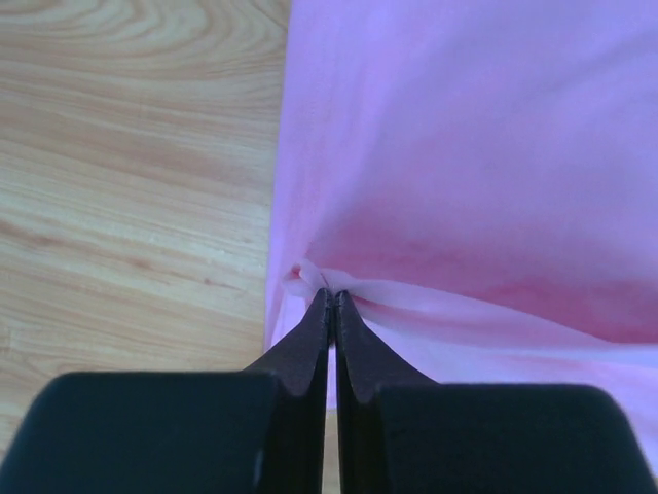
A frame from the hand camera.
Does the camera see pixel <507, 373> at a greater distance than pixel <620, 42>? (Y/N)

Y

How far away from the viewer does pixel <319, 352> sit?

~3.6 inches

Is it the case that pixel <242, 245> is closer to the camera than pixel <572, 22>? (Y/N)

N

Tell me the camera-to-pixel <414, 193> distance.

~7.6 inches

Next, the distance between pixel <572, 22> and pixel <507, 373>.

~6.7 inches

